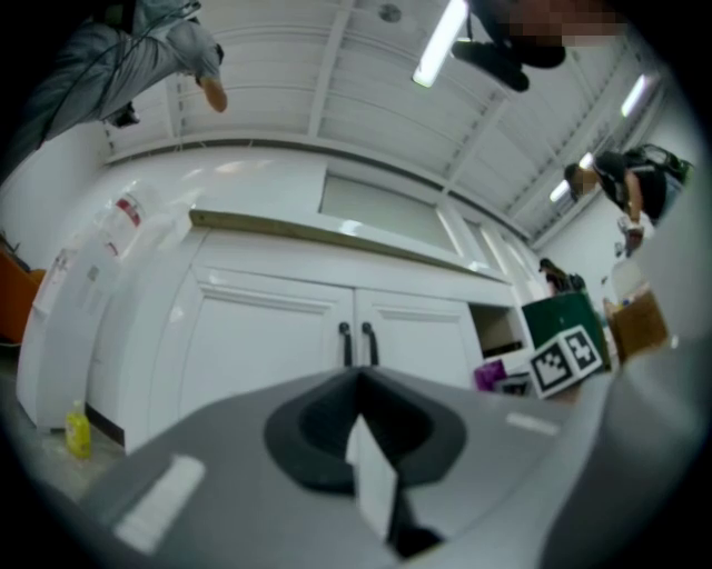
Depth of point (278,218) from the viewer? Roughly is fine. It's about 1 foot away.
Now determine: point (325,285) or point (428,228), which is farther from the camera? It's point (428,228).
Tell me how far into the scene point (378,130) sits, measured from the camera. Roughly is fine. Around 5 feet.
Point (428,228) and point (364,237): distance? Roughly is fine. Best guess: 6 feet.
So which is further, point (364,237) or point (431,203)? The farther one is point (431,203).
